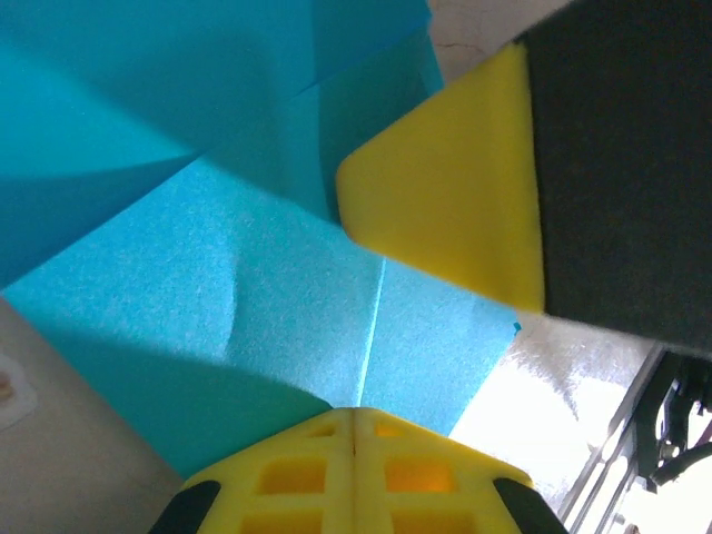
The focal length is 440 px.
Input: How far into the scene is the paper at pixel [223, 277], counting from the camera (centimeters)?
Output: 7.0 cm
Input: Depth reading at the point at [107, 398] (centimeters)?
Output: 6.1 cm
Input: Tell me the distance between the camera and the point at [426, 372]. Report lengths in centimeters.
Output: 11.1 cm
Input: Of the point at [309, 383] and the point at [115, 358], which is a longer way from the camera?
Output: The point at [309, 383]
